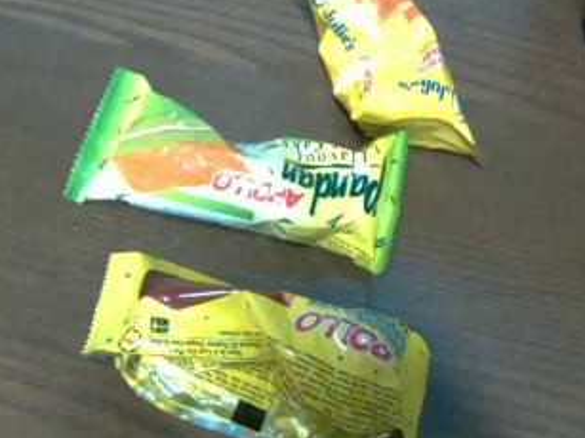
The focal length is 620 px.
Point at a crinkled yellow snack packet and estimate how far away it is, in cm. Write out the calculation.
Location: (290, 372)
Edges: (92, 323), (421, 405)
Span in the image = √((421 − 92)² + (405 − 323)²) = 339 px
True span ≈ 10.3 cm
Depth = focal length × true span ÷ span in the image = 620 × 10.3 ÷ 339 = 18.8 cm
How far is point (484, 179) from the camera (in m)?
0.27
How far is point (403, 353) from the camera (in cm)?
19.0
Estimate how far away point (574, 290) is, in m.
0.24
